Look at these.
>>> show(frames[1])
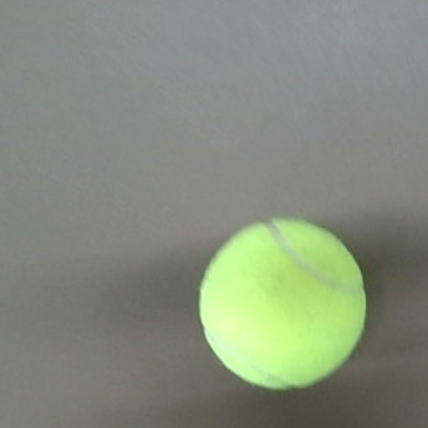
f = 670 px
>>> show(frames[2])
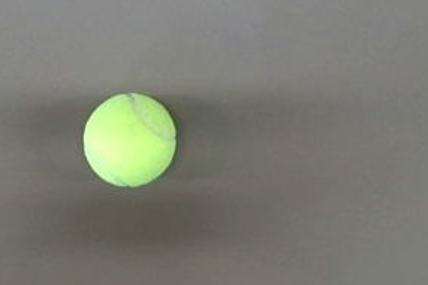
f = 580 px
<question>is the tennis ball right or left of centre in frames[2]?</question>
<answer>left</answer>
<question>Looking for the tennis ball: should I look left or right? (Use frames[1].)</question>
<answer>right</answer>
